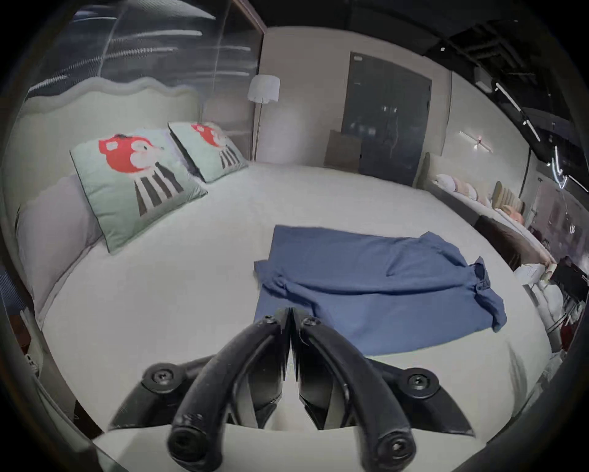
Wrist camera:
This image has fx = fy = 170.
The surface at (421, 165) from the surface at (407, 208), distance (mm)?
About 2587mm.

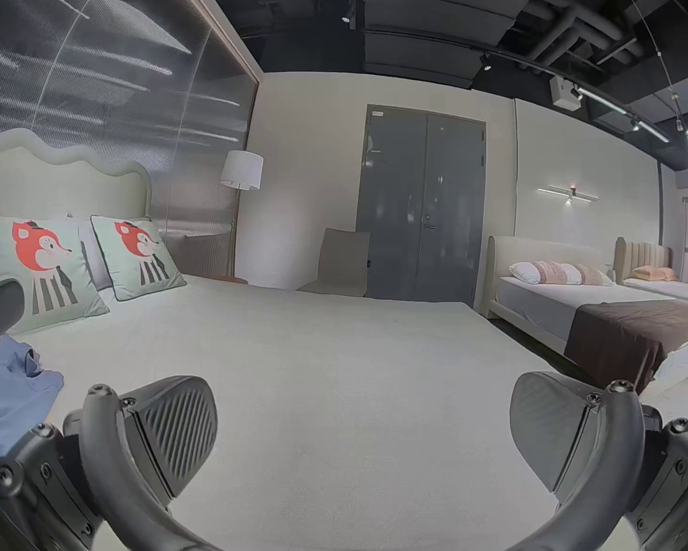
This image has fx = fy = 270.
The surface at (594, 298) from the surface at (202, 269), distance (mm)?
About 3377mm.

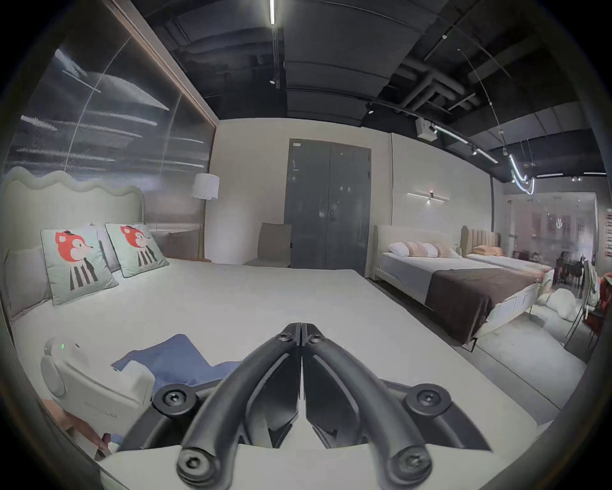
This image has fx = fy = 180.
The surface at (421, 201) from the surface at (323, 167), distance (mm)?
About 2007mm.

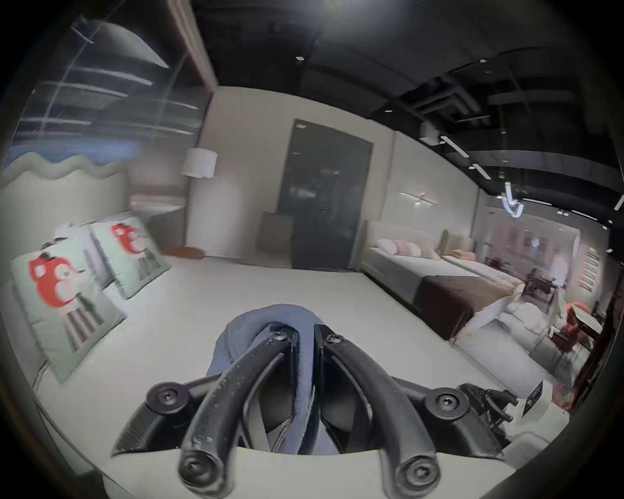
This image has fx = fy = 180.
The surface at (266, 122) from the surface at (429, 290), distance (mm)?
About 3121mm.

